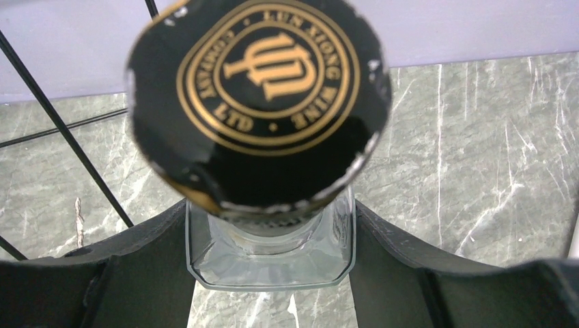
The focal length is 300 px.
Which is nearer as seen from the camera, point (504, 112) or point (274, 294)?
point (274, 294)

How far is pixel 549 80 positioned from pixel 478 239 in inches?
11.37

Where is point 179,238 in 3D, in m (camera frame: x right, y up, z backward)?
(-0.039, -0.026, -0.105)

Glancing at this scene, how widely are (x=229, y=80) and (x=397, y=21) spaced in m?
0.318

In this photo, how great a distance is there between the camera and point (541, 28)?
386mm

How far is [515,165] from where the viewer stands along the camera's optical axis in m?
0.429

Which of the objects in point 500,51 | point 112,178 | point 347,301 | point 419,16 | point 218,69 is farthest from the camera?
point 500,51

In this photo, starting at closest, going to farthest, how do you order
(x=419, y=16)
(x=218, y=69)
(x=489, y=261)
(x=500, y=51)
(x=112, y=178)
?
(x=218, y=69)
(x=419, y=16)
(x=112, y=178)
(x=489, y=261)
(x=500, y=51)

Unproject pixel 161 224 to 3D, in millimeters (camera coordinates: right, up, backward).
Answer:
(-43, -20, -98)

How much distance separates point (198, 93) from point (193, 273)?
0.082 meters

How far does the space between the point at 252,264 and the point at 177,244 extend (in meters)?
0.032

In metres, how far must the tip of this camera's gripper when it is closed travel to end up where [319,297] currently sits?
0.253

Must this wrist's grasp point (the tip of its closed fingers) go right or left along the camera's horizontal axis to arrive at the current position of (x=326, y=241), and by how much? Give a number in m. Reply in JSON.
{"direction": "right", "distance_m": 0.022}

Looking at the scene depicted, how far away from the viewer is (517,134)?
1.435ft

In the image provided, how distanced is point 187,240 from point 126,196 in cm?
26.7

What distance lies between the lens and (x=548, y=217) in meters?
0.426

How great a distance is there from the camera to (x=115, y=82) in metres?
0.336

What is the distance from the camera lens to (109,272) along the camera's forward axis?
0.064 metres

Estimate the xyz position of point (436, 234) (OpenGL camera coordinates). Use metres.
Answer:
(0.198, -0.092, -0.392)

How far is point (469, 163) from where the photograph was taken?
417 mm

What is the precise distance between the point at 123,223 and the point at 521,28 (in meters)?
0.548

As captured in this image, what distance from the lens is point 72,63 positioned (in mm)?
283

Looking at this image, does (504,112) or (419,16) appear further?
(504,112)

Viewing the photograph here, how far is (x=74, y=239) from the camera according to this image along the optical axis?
32.0 centimetres

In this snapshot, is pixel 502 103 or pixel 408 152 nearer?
pixel 408 152

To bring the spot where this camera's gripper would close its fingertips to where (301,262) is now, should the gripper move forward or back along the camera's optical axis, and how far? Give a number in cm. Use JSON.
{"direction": "back", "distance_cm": 2.9}

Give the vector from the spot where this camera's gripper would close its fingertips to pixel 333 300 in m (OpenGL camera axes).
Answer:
(0.061, -0.146, -0.208)
